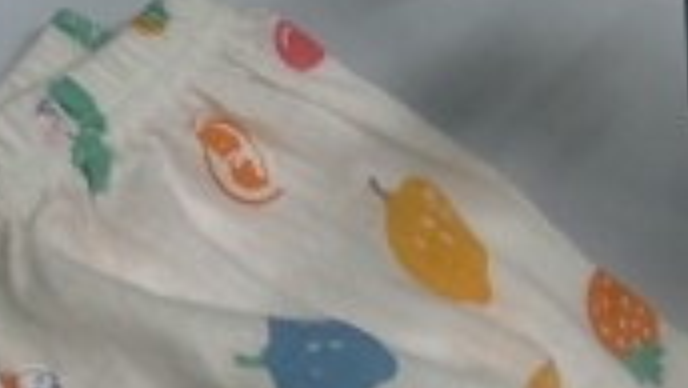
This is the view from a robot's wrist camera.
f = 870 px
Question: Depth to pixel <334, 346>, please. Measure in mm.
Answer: ~163 millimetres

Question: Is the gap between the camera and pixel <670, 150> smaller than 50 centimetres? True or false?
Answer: true

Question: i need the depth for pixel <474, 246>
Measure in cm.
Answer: ~22.3 centimetres

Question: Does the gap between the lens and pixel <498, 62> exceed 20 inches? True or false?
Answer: false

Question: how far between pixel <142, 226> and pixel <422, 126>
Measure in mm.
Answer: ~88 millimetres

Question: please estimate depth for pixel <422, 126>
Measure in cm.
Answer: ~22.6 centimetres

